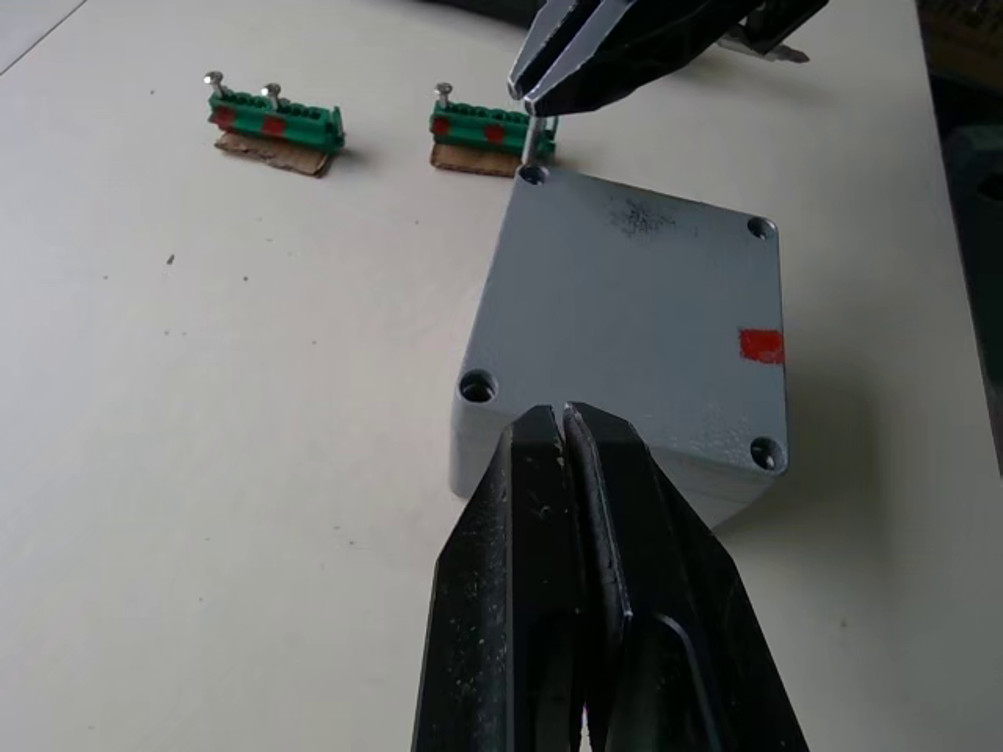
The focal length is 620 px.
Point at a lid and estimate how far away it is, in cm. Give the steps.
Location: (643, 314)
Opposite edges: (486, 282), (782, 351)
Span in the image = sqrt((782 - 486)^2 + (351 - 282)^2) = 304 px
Real span ≈ 7.1 cm
Depth = focal length * real span / span in the image = 620 * 7.1 / 304 = 14.5 cm
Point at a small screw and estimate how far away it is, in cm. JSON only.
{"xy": [533, 141], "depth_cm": 20.3}
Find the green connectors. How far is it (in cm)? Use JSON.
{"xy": [270, 124], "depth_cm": 22.6}
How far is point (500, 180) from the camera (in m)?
0.243
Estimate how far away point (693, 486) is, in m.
0.139
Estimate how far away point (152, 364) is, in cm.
18.6
